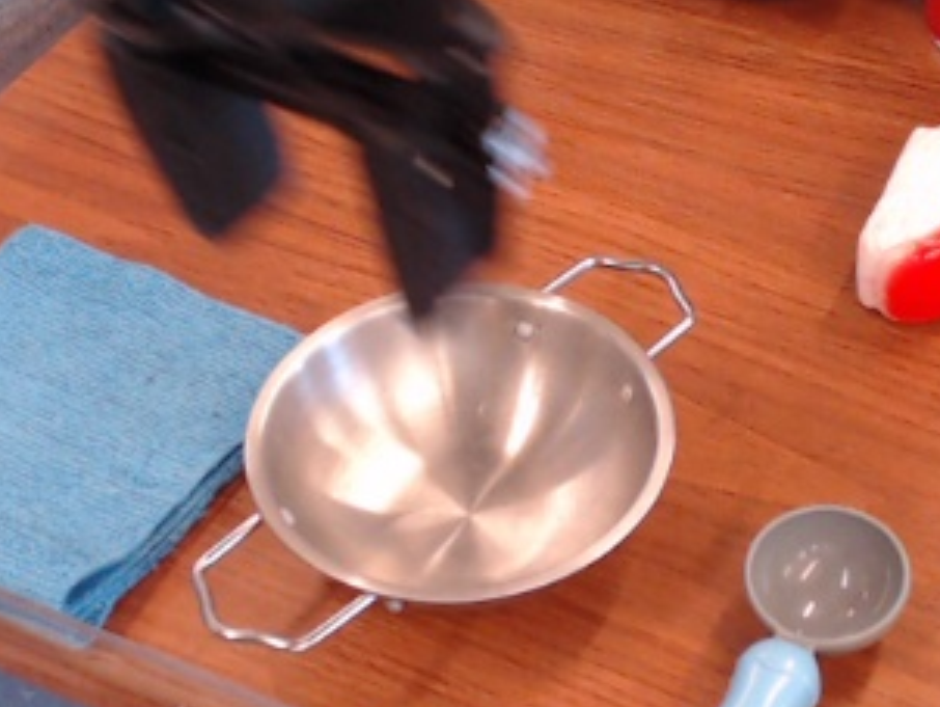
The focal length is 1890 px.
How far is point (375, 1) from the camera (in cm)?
32.3
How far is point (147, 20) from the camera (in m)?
0.353
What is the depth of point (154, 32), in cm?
35.6
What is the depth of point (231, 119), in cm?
37.6
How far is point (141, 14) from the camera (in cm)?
35.4
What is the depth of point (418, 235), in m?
0.335
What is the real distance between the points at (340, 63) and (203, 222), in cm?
5.8
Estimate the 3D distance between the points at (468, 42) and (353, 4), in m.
0.025
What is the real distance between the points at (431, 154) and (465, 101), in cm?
1.1
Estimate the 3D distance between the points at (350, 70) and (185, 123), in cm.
4.4
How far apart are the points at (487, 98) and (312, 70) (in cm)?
4.2
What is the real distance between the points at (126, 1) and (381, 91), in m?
0.059
